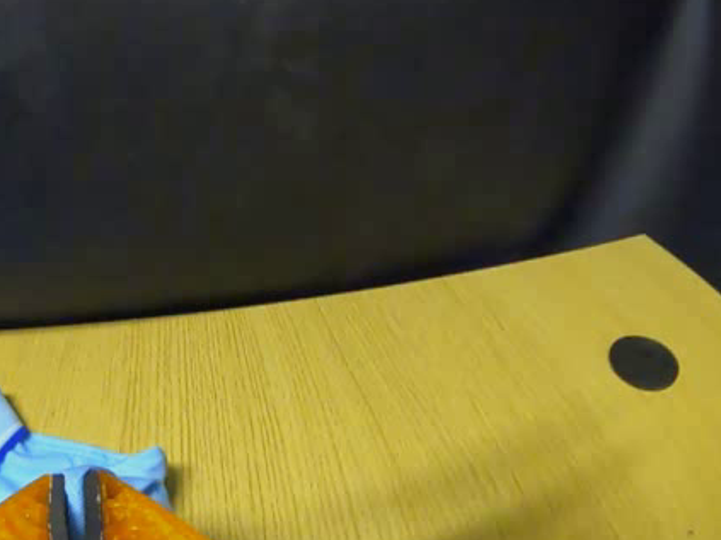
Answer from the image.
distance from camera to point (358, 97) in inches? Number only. 12.0
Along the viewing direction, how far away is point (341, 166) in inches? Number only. 12.8
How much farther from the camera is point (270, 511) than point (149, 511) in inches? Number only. 4.2
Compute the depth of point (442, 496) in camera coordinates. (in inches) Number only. 9.2
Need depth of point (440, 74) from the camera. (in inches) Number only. 12.6
